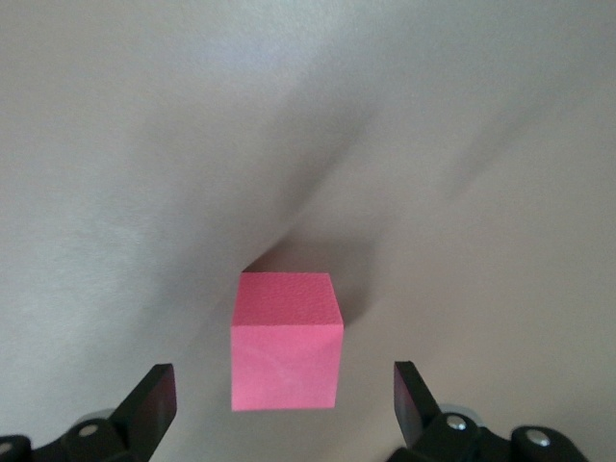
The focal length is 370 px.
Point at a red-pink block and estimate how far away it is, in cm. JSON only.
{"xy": [287, 329], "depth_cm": 18.9}
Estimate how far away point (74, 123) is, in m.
0.197
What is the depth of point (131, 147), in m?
0.205
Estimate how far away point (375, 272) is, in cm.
25.2
